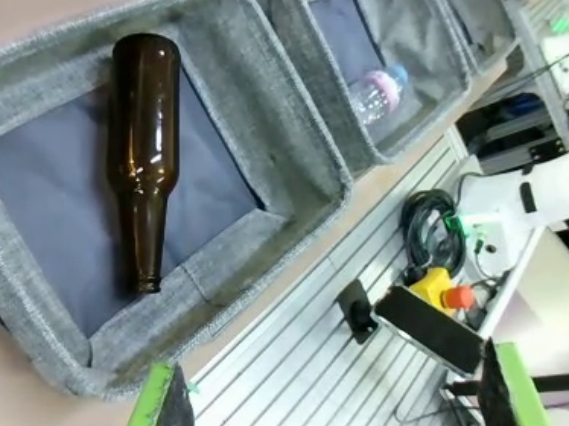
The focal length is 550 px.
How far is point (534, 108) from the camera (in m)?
2.187
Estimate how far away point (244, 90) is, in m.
0.480
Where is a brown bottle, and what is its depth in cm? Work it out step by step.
Location: (143, 95)
Edge pixels: (138, 292), (147, 34)
Size in the image = sqrt((147 - 138)^2 + (292 - 34)^2) = 258 px
True size: about 19.6 cm
Depth = focal length * true size / size in the image = 550 * 19.6 / 258 = 41.8 cm
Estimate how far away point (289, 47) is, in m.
0.488
